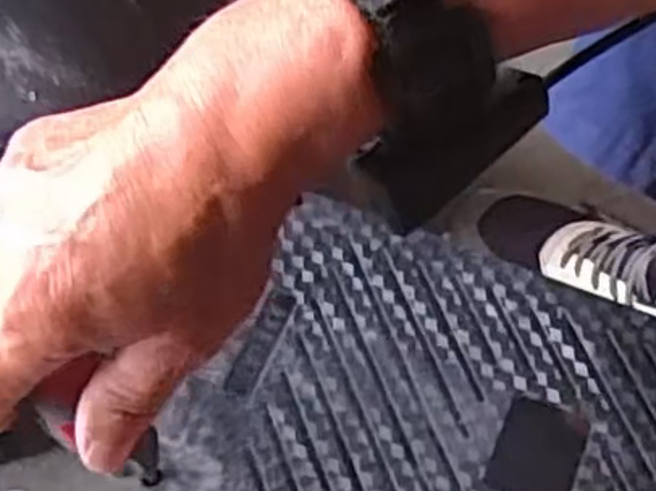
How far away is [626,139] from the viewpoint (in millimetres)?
485

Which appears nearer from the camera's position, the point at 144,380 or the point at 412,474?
the point at 144,380

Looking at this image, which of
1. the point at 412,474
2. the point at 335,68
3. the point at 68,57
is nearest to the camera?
the point at 335,68

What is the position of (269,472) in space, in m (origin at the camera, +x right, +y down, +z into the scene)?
(-0.028, 0.106, 0.465)

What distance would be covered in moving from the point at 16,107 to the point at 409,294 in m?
0.312

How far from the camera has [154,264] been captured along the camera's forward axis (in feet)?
0.958

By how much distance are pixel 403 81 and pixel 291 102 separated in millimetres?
35

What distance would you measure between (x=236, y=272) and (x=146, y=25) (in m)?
0.239

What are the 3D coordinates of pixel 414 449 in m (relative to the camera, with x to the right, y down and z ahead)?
(0.041, 0.096, 0.466)

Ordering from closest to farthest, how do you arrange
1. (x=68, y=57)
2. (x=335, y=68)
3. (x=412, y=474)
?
(x=335, y=68)
(x=412, y=474)
(x=68, y=57)

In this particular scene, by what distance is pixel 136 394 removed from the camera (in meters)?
0.323

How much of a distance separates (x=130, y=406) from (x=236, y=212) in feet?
0.262

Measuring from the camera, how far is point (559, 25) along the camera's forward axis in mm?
304

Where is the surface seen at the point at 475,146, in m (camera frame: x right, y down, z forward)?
(0.051, -0.034, 0.338)

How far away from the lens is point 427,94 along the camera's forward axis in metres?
0.302

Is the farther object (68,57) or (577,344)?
(68,57)

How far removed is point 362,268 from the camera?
50.9 cm

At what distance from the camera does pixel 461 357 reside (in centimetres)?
48.5

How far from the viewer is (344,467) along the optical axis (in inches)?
18.28

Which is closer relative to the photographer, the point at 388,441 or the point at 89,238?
the point at 89,238

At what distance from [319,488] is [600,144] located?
21.6 cm

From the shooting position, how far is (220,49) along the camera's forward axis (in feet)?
0.972

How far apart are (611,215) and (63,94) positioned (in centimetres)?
35.4
